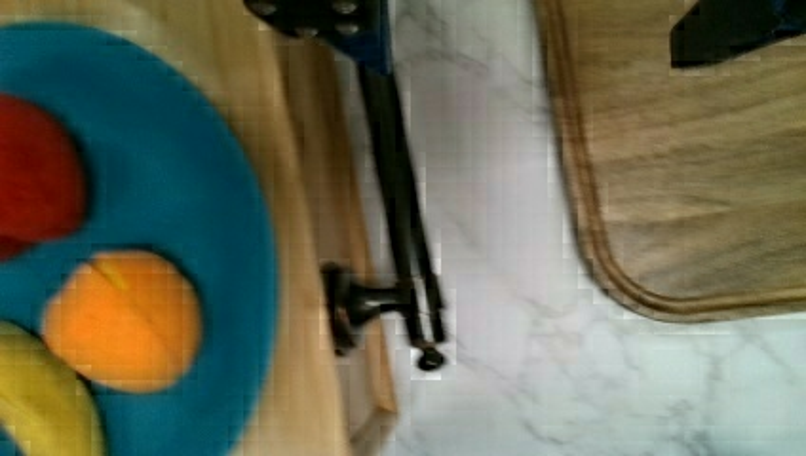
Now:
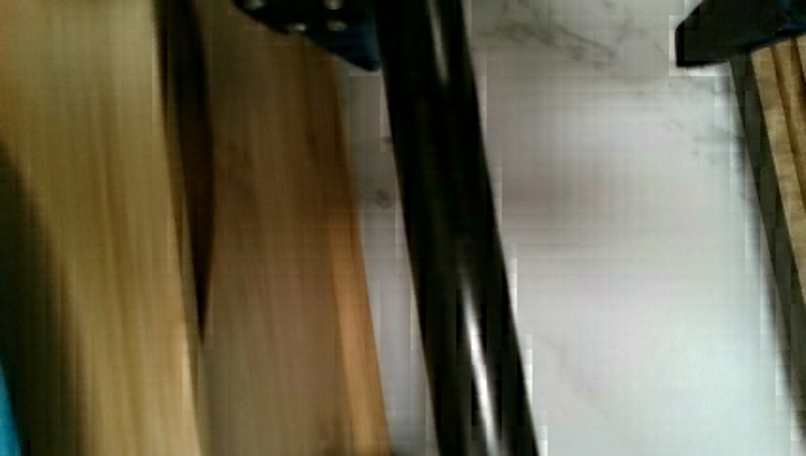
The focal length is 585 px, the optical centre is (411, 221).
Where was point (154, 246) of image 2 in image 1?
[284, 159]
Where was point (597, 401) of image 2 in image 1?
[479, 251]
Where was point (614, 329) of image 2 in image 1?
[487, 214]
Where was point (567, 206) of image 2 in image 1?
[463, 150]
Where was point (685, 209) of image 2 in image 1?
[522, 150]
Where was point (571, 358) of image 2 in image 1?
[465, 230]
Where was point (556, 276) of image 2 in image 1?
[457, 188]
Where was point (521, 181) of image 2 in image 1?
[439, 138]
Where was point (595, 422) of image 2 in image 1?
[478, 262]
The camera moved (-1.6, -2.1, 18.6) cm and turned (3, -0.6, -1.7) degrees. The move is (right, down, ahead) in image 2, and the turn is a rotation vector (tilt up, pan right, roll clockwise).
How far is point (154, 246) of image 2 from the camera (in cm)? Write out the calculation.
In image 1: (284, 159)
Lens distortion: small
Without the rotation = (284, 159) rotated by (-3, 0.6, 1.7) degrees = (292, 186)
Disparity in x = 292 - 154 = 138 px
Pixels from centre = 292 - 411 = -119 px
Depth = (focal length * move right - pixels from centre * move ahead) / disparity = (585 * (-1.6) - (-119) * 18.6) / 138 = (-936 - (-2213.4)) / 138 = 1277.4 / 138 = 9.3 cm
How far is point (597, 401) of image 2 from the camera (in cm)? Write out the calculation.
In image 1: (479, 251)
Lens distortion: small
Without the rotation = (479, 251) rotated by (-3, 0.6, 1.7) degrees = (484, 284)
Disparity in y = 284 - 401 = -117 px
Pixels from centre = 284 - 221 = 63 px
Depth = (focal length * move down - pixels from centre * move ahead) / disparity = (585 * (-2.1) - 63 * 18.6) / (-117) = (-1228.5 - 1171.8) / (-117) = -2400.3 / (-117) = 20.5 cm
